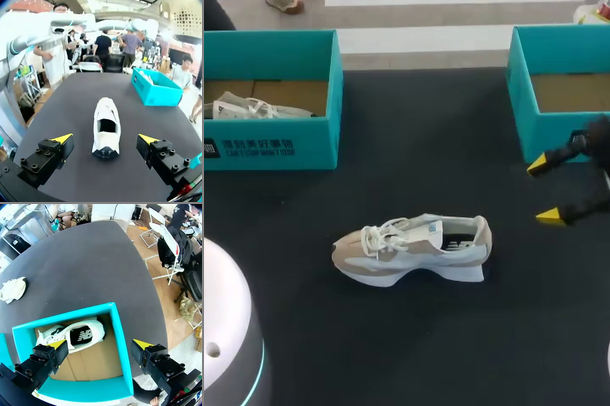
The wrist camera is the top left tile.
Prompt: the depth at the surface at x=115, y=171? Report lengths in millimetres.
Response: 217 mm

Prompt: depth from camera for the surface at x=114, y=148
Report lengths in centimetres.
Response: 23.4 cm

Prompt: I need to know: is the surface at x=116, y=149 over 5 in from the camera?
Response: Yes

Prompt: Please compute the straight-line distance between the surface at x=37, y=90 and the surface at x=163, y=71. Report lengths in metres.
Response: 5.904 m

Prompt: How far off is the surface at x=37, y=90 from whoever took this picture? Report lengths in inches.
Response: 73.1 in

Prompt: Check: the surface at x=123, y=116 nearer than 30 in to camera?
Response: Yes

